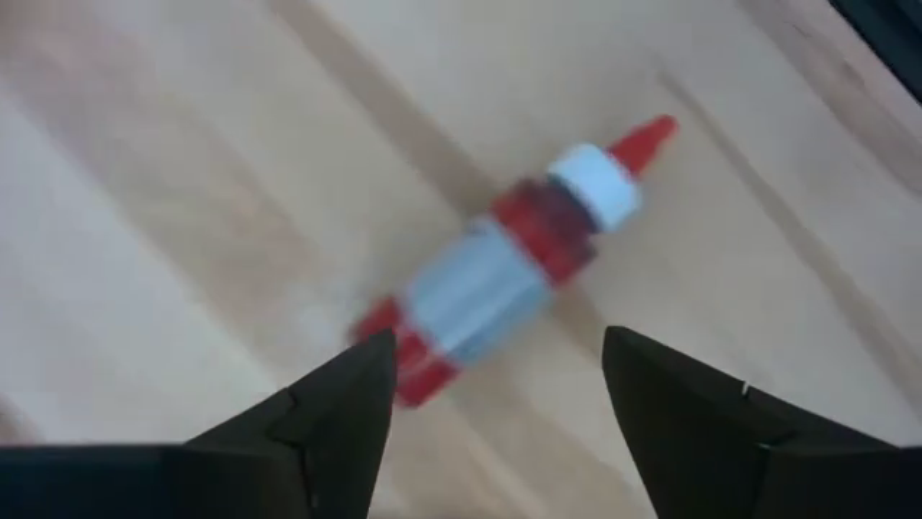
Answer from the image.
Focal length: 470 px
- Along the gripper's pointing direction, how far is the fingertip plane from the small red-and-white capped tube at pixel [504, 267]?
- 3.1 centimetres.
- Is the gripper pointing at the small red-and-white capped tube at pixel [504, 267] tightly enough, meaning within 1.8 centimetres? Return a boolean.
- True
